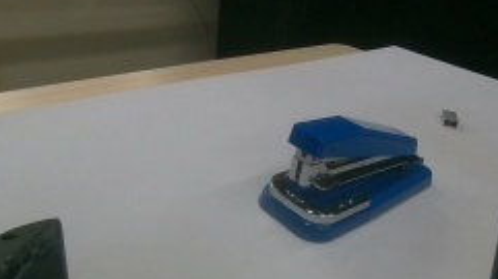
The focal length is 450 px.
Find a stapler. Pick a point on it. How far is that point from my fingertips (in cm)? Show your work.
Where the fingertips would meet: pixel (269, 236), depth ≈ 11.4 cm
Stapler: pixel (358, 170), depth ≈ 28.8 cm
Ahead = object depth - fingertip depth = 28.8 - 11.4 = 17.4 cm
Right of the fingertips ≈ 7.2 cm
Down from the fingertips ≈ -3.1 cm
Straight-line distance = √(ahead² + right² + down²) = √(17.4² + 7.2² + (-3.1)²) = 19.1 cm
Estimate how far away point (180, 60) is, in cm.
173.6
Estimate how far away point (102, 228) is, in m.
0.257
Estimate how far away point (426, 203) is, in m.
0.313
